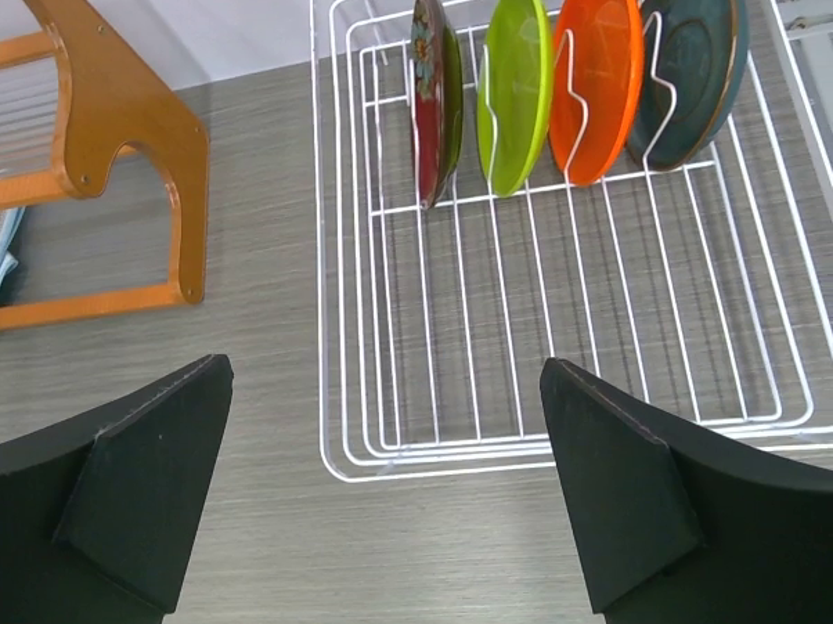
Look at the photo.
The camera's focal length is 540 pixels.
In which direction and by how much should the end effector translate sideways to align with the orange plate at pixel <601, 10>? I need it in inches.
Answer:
Best guess: 5.6 inches to the right.
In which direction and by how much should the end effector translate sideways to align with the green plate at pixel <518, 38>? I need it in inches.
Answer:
Best guess: 3.7 inches to the right.
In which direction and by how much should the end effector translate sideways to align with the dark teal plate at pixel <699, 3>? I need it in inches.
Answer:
Best guess: 8.2 inches to the right.
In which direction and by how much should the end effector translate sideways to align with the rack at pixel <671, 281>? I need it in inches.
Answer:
Best guess: 8.5 inches to the right.
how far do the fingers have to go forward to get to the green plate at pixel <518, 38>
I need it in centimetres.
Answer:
The green plate at pixel <518, 38> is 32.4 centimetres ahead.
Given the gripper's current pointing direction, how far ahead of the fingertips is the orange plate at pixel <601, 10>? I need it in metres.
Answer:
0.304 metres forward.
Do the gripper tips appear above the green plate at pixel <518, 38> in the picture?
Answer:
No.
